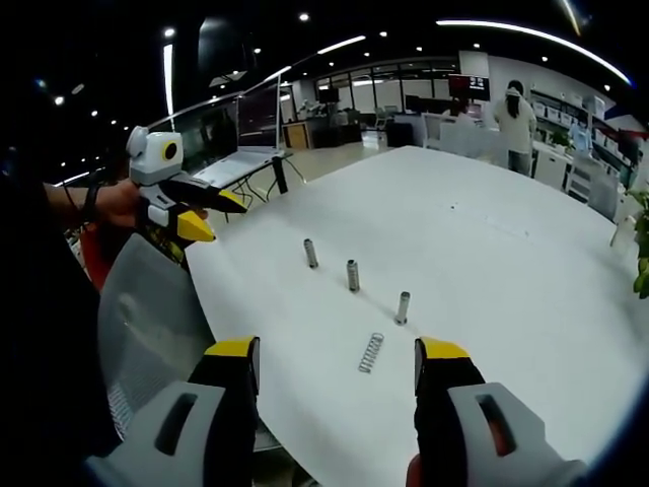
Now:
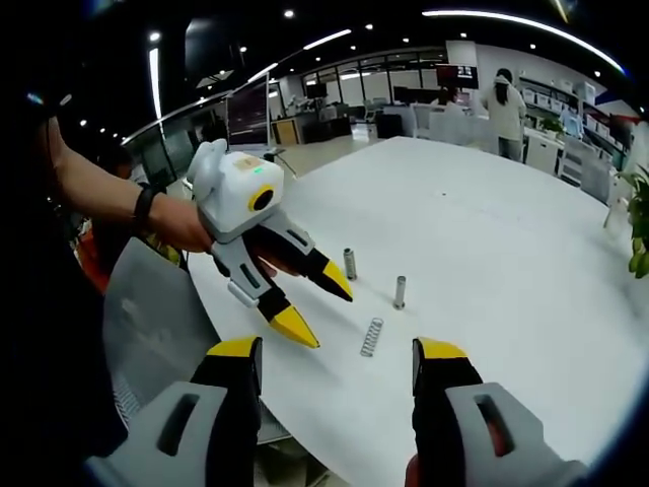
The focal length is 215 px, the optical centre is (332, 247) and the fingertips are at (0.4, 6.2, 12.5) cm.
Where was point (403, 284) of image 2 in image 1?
[406, 300]
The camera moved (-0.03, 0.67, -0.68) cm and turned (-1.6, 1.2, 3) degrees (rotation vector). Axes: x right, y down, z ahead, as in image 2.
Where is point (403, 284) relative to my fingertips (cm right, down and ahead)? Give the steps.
Match in image 1: (406, 300)
Lens distortion: small
Corrected for the turn = (406, 300) rotated by (1.6, -1.2, -3) degrees = (403, 290)
Parallax in y = 290 - 284 = 6 px, too small to triangulate
Depth: about 25.3 cm
Right of the camera: about 8.7 cm
Down from the camera: about 4.6 cm
From the fingertips = (right, down, depth) - fingertips = (8.7, 4.6, 25.3) - (0.4, 6.2, 12.5) = (8.3, -1.6, 12.8) cm
Between the fingers? no
